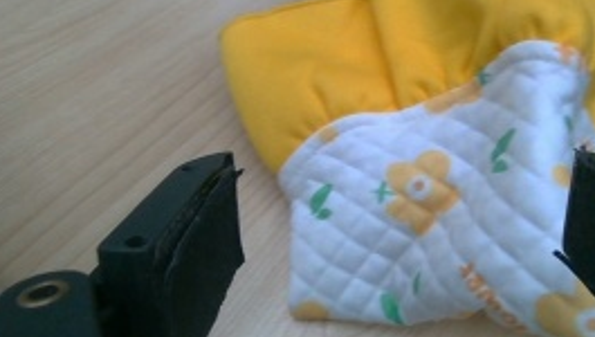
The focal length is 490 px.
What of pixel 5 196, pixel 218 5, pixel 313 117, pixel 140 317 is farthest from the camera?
pixel 218 5

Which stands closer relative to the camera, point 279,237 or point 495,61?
point 495,61

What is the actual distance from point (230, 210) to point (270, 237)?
116 mm

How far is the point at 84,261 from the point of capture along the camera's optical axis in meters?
0.216

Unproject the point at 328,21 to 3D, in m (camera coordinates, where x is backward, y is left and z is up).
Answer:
(-0.219, -0.015, 0.067)

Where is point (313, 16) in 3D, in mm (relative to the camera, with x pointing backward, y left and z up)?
(-221, -8, 69)

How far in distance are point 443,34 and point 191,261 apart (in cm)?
14.9

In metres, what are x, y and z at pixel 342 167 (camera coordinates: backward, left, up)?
(-0.186, -0.018, 0.000)

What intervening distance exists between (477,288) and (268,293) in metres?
0.087

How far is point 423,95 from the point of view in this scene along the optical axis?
7.31 inches

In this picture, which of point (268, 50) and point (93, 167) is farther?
point (93, 167)

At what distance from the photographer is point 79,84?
261 millimetres

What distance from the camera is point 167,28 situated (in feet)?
0.895

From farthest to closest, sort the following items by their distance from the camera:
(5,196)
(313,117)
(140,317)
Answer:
(5,196) → (313,117) → (140,317)

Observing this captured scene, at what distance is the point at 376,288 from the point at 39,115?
0.613ft

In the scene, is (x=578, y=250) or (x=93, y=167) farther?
(x=93, y=167)

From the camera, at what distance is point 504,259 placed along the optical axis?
0.142 metres

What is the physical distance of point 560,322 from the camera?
13.3cm

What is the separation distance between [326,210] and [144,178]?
0.092m

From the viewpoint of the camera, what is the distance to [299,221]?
0.195 meters

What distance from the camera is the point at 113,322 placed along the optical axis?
7.1cm

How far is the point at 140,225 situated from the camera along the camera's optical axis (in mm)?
75

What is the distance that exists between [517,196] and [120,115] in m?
0.190
